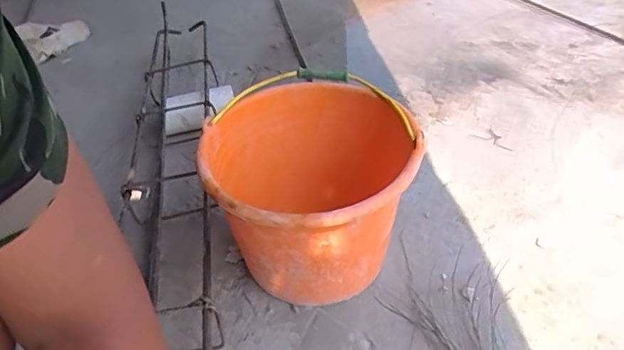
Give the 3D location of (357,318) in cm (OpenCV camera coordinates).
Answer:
(6.2, 19.5, 68.7)

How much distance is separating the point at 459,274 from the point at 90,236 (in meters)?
0.571

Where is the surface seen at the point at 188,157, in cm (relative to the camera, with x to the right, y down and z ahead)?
(-25.5, -3.6, 104.6)

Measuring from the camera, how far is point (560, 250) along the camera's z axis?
76.4 centimetres

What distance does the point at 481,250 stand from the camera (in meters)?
0.765

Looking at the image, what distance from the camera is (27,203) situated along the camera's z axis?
230mm

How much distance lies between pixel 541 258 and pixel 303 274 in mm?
368

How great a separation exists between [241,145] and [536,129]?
63.5 centimetres

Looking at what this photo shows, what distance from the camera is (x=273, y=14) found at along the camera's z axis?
72.87 inches

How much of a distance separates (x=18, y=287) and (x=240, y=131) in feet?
1.753

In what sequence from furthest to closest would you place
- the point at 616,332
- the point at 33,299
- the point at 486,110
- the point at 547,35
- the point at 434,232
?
the point at 547,35
the point at 486,110
the point at 434,232
the point at 616,332
the point at 33,299

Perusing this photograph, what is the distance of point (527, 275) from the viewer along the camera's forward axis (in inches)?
28.25

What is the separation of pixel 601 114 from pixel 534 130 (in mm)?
172

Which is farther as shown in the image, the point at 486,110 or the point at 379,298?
the point at 486,110

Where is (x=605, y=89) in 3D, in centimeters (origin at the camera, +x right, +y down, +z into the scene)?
(66.2, -19.4, 114.3)

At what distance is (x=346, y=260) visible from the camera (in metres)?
0.620

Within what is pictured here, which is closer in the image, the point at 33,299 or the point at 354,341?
the point at 33,299

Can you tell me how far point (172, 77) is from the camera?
1440mm

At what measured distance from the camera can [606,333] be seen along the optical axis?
645mm

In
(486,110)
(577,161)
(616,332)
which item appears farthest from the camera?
(486,110)

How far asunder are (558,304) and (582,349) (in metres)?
0.067

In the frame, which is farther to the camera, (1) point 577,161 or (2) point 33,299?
(1) point 577,161

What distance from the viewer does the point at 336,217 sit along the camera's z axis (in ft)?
1.710
